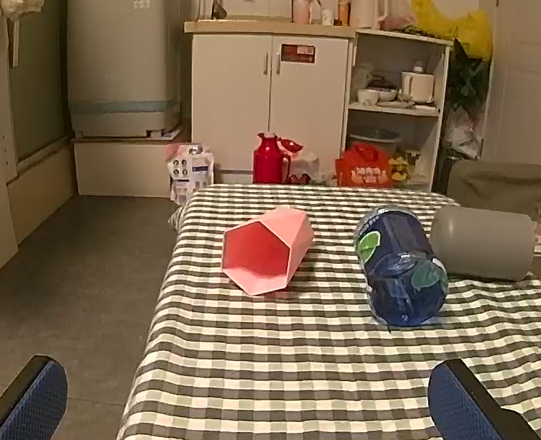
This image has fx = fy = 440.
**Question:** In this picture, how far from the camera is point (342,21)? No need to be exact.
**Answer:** ~198 centimetres.

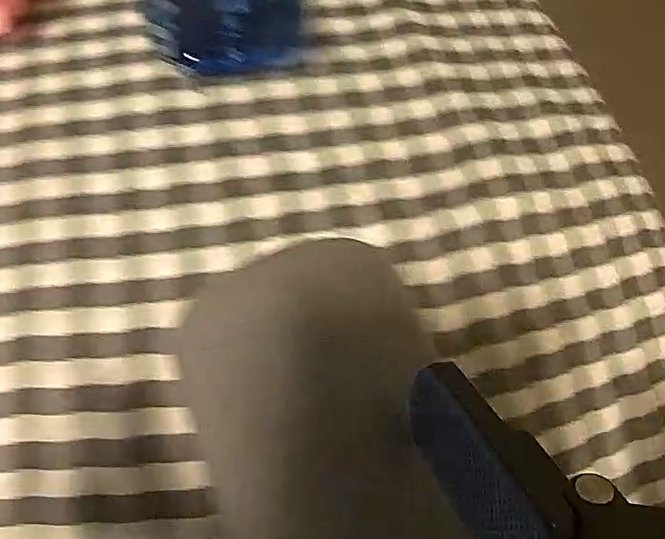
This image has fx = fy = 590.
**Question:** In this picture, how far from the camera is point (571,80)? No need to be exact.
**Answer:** ~28 centimetres.

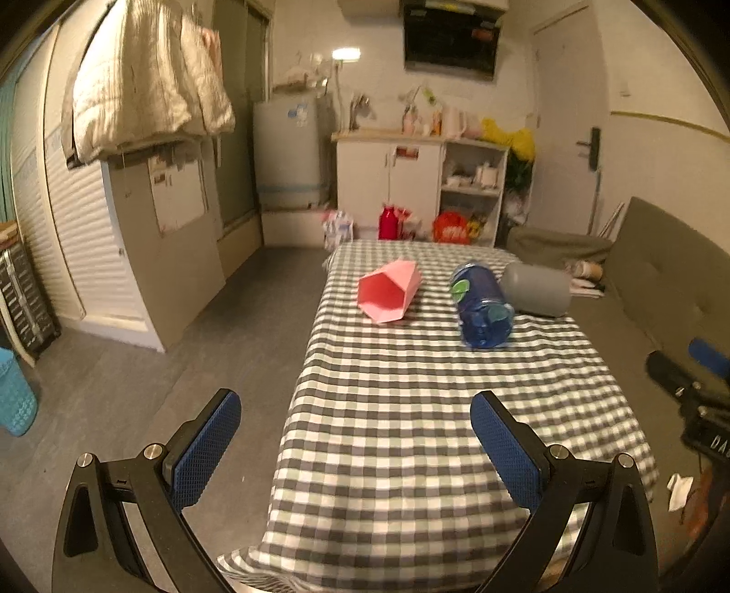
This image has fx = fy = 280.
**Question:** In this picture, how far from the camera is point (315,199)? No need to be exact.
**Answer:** ~178 centimetres.

